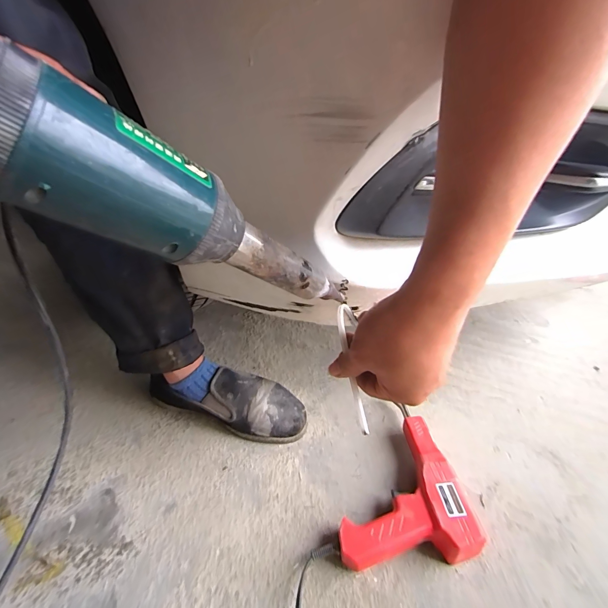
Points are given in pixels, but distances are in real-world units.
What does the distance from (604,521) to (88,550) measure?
1.965ft

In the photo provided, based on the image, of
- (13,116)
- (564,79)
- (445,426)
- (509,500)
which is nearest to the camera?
(13,116)

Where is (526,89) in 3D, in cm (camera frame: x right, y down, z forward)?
(10.9, -10.5, 15.8)

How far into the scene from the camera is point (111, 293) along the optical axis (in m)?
0.408

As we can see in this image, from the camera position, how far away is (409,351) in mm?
207

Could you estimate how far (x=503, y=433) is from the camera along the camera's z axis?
19.01 inches

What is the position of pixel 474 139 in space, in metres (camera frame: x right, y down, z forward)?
(0.093, -0.090, 0.176)

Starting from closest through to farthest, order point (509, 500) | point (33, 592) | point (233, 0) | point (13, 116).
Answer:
1. point (13, 116)
2. point (233, 0)
3. point (33, 592)
4. point (509, 500)

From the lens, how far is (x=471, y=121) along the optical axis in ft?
0.585

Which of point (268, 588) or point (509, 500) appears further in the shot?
point (509, 500)

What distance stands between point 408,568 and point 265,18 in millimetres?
533

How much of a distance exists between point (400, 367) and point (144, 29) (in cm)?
36.3

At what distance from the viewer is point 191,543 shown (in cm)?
36.9

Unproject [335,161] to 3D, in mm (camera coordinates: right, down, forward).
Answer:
(27, -123, 279)

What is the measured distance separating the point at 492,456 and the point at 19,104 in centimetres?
57.0

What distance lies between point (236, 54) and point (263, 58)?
25 millimetres

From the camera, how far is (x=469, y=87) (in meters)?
0.179

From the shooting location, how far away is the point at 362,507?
39.7 centimetres

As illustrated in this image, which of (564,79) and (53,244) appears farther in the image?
(53,244)

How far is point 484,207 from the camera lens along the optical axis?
17.4cm

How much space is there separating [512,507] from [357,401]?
0.938 ft

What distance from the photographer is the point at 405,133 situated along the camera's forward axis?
0.874 ft
